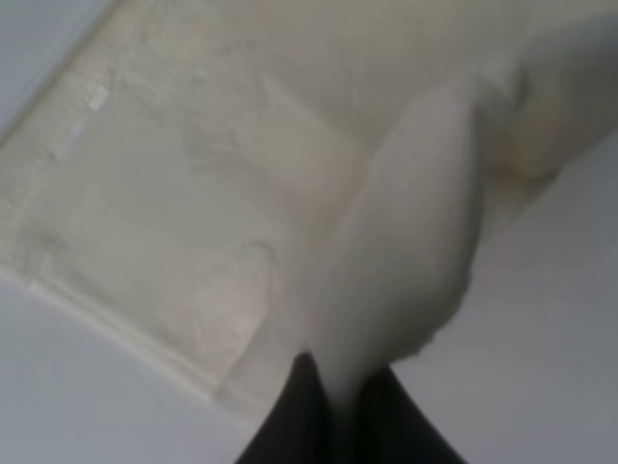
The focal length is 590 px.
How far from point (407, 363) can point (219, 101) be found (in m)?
0.11

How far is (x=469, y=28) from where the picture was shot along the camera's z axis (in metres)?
0.19

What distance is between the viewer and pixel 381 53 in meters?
0.20

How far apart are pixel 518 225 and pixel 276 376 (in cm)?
9.8

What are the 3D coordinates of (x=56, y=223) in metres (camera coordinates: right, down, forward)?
(-0.082, -0.002, 0.192)

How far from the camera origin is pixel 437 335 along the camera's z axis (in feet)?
0.66

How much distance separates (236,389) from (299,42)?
116mm

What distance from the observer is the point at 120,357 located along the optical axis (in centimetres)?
19.0

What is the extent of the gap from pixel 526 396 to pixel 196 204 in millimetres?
130

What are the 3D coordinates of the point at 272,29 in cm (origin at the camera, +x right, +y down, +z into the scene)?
(-1.1, -6.6, 19.5)

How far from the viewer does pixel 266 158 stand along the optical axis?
0.20 m

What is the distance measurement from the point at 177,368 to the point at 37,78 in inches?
4.14

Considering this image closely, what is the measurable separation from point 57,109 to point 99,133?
1.6cm

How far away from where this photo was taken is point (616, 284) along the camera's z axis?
0.686 ft

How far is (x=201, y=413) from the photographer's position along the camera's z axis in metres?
0.19

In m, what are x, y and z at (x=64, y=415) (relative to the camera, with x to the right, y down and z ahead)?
(-0.076, 0.059, 0.186)

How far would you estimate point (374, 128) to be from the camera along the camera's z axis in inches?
7.74

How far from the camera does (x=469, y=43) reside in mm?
194
